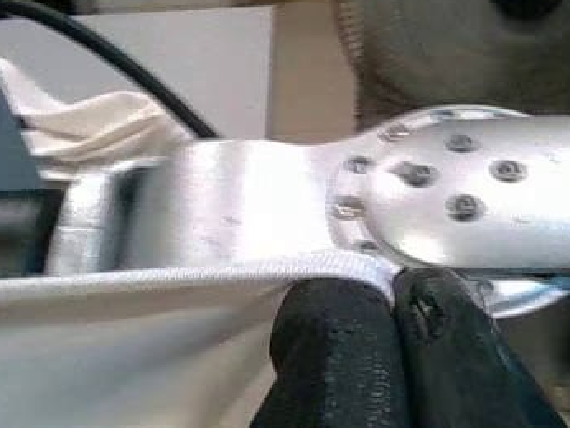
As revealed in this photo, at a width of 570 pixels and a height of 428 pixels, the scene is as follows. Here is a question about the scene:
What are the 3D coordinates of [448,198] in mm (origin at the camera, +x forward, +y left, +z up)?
(123, -30, 3)

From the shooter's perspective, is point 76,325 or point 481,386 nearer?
point 481,386

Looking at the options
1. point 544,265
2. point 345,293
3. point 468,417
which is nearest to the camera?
point 468,417

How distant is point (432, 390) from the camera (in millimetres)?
67

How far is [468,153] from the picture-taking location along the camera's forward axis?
12.8 cm

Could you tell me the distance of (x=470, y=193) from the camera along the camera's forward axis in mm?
122

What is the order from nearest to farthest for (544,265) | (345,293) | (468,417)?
(468,417), (345,293), (544,265)

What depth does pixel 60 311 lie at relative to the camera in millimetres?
104

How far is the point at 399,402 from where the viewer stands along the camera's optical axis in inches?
2.58

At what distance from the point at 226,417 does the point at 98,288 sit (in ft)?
0.097

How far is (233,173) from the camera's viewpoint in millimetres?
137

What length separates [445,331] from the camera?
0.074m

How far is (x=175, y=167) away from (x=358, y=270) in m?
0.062

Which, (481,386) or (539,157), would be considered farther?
(539,157)

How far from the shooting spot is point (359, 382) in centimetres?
6.5

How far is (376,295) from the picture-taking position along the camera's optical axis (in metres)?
0.085

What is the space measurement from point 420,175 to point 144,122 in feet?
1.215

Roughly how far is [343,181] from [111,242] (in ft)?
0.153

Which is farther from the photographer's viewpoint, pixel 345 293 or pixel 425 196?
pixel 425 196

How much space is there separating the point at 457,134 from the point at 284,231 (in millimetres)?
40

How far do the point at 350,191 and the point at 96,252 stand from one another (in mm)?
49

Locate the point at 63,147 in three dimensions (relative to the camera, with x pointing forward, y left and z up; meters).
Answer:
(0.487, 0.157, 0.046)

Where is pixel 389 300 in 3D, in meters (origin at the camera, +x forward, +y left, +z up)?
(0.086, -0.013, -0.011)
